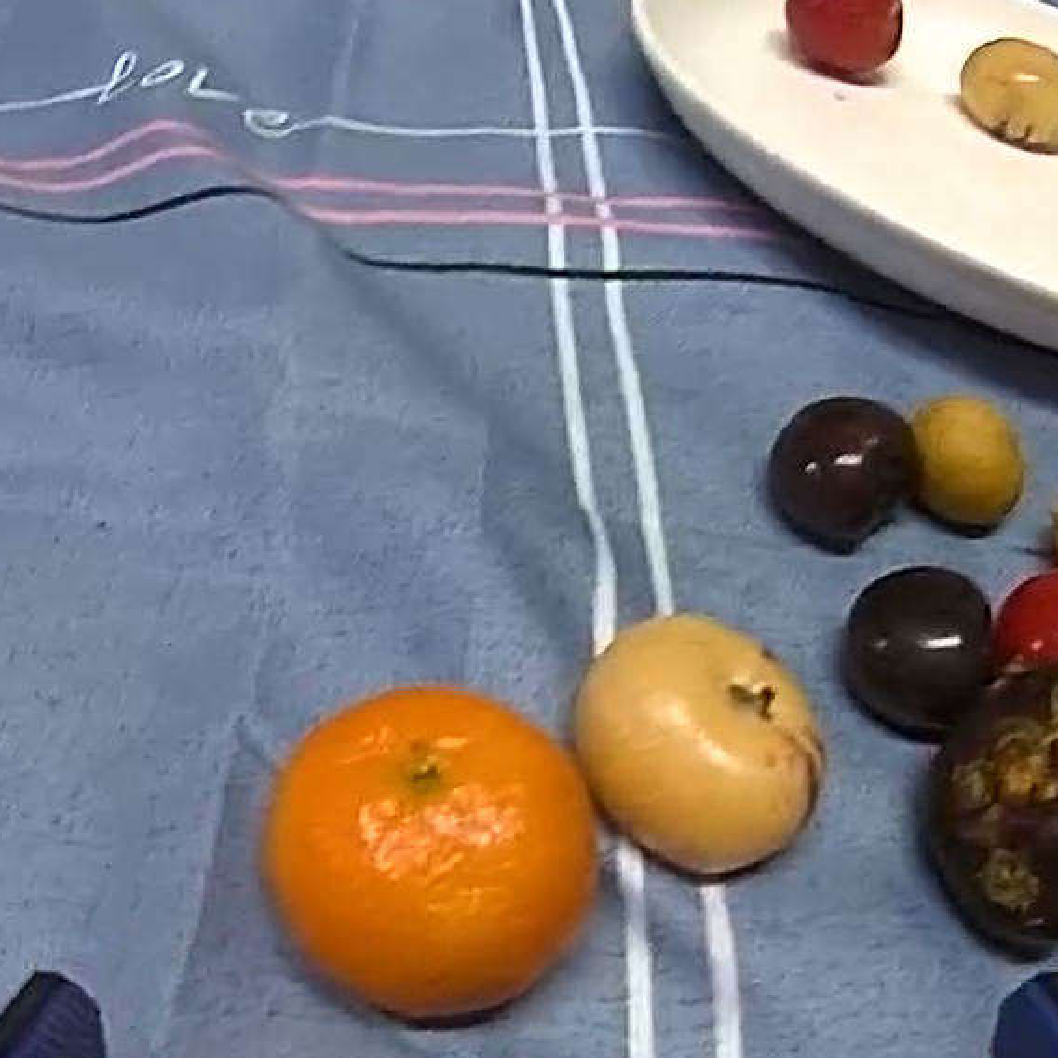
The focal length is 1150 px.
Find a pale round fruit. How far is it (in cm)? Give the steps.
Location: (699, 768)
Opposite edges: (595, 658), (801, 833)
Size in pixels = √((801 - 595)² + (833 - 658)²) = 270 px
Physical size ≈ 4.1 cm
Depth = focal length × physical size / size in pixels = 1150 × 4.1 / 270 = 17.5 cm
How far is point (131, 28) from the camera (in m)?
0.329
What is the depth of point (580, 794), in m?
0.157
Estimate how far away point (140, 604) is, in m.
0.196
